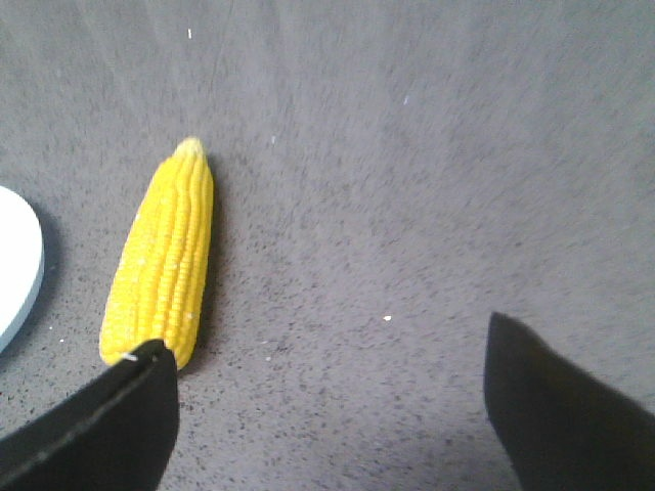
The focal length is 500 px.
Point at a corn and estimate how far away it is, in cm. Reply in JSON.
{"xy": [156, 296], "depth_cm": 27.7}
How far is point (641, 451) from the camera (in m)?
0.07
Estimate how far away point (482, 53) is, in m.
0.46
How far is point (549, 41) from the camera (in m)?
0.47
